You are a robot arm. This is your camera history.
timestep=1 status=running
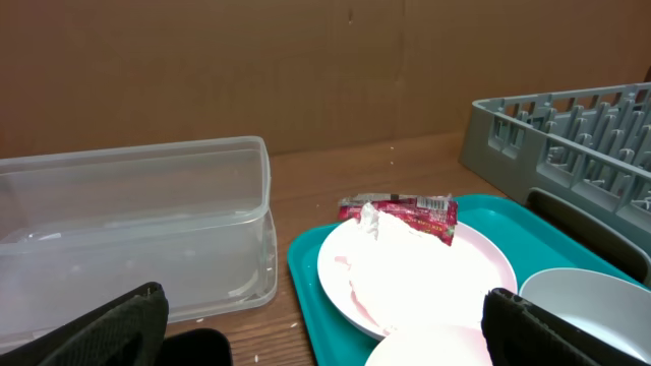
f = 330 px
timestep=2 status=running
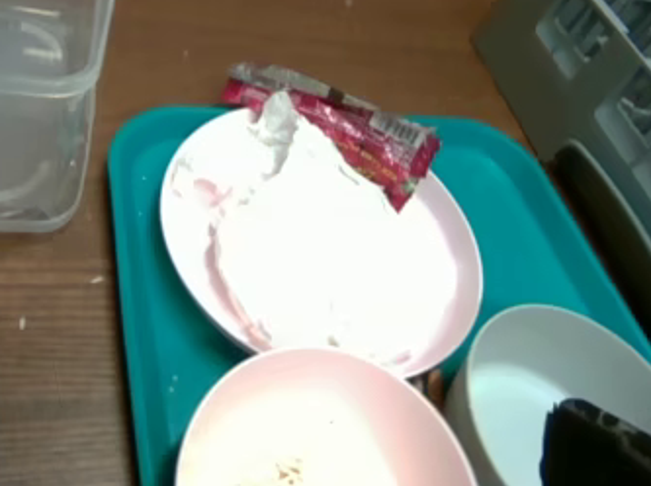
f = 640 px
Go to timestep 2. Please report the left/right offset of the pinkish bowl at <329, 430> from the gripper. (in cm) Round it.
4 cm right.
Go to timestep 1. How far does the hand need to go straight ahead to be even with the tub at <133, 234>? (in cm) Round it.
13 cm.
